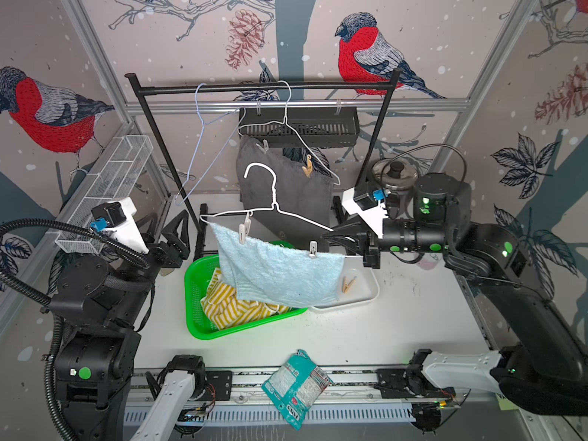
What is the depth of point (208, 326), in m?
0.857
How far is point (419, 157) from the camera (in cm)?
115.5
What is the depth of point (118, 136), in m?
0.914
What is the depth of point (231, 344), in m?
0.836
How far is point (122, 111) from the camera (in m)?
0.943
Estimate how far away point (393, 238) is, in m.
0.438
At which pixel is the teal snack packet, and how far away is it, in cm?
(299, 385), 71.7 cm
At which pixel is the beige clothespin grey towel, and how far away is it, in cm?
(265, 148), 81.7 cm
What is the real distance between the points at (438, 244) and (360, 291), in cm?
54.2
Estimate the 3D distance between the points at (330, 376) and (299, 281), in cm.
33.1
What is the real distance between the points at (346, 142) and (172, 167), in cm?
57.6
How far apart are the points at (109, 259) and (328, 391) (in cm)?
79.1
